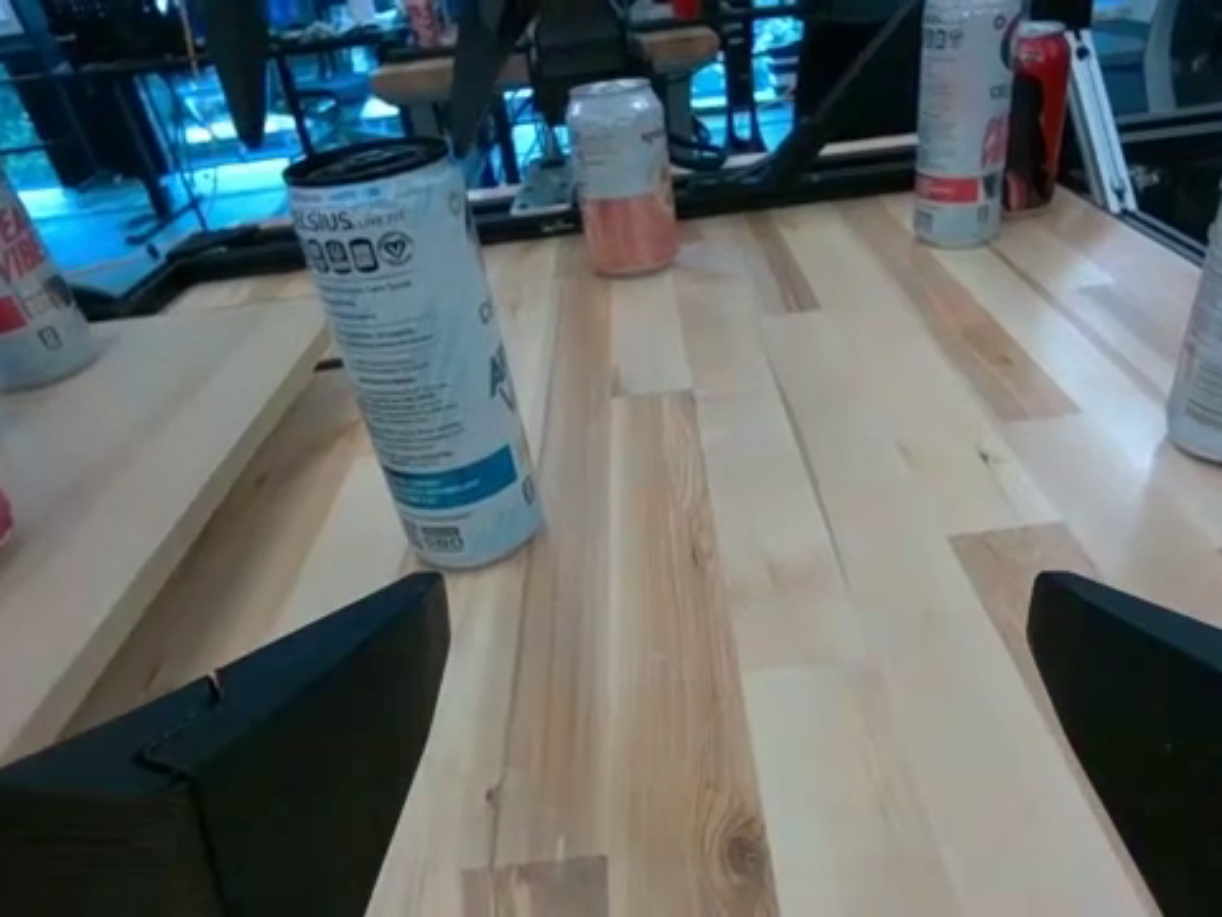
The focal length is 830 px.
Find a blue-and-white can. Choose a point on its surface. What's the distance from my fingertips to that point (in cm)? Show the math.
Where the fingertips would meet: pixel (741, 612), depth ≈ 11.0 cm
Blue-and-white can: pixel (416, 345), depth ≈ 27.3 cm
Ahead = object depth − fingertip depth = 27.3 − 11.0 = 16.3 cm
Right of the fingertips ≈ -9.2 cm
Down from the fingertips ≈ -6.0 cm
Total distance = √(ahead² + right² + down²) = √(16.3² + (-9.2)² + (-6.0)²) = 19.7 cm
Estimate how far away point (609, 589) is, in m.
0.310
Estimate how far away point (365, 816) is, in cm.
8.4
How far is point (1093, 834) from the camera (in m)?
0.212
